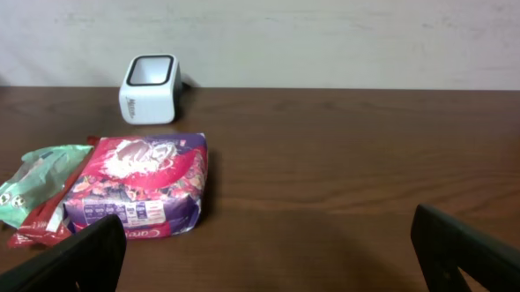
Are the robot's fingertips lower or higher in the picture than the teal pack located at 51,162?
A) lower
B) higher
A) lower
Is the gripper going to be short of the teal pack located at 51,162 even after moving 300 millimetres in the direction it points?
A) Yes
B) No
B) No
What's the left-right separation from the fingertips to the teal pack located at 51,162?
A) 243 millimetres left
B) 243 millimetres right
A) 243 millimetres left
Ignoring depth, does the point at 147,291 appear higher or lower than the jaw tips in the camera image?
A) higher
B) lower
B) lower
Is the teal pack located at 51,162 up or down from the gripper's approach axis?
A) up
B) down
B) down
